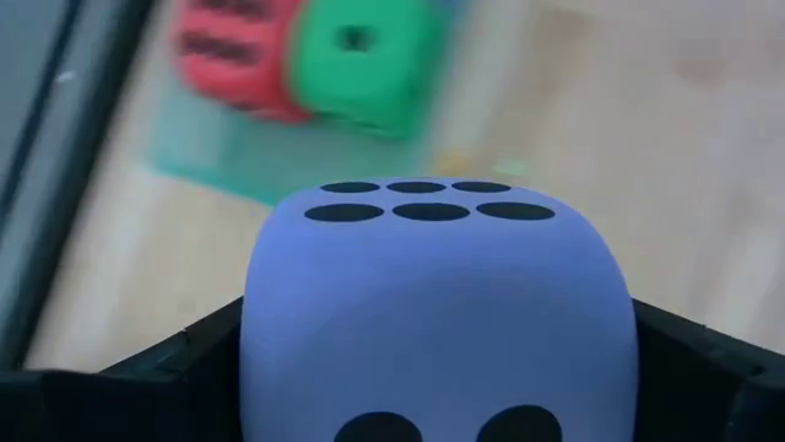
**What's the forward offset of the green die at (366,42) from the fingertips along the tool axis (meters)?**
About 0.159 m.

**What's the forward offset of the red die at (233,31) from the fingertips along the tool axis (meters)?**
About 0.172 m.

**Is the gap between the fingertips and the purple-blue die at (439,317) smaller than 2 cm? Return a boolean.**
false

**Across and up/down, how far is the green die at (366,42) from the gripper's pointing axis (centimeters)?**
Move 2.8 cm left and 7.7 cm up.

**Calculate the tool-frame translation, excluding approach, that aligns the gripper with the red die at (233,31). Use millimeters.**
It's 111 mm left and 85 mm up in the gripper's frame.

